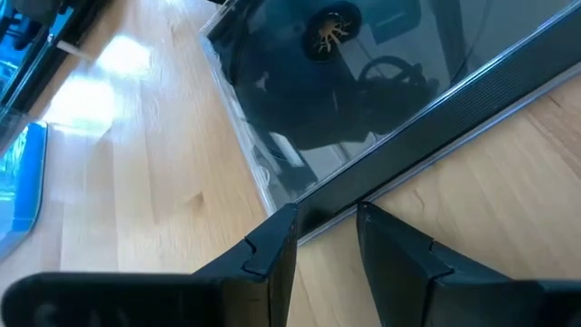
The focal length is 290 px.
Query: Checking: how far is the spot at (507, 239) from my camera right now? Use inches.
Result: roughly 3.3 in
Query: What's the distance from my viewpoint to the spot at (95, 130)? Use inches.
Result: roughly 10.5 in
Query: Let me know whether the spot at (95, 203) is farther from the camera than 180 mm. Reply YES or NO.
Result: YES
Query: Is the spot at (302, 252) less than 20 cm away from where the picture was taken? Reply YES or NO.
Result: YES
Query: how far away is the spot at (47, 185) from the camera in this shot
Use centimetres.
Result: roughly 30.8 cm
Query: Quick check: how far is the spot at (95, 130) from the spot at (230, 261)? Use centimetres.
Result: roughly 26.9 cm
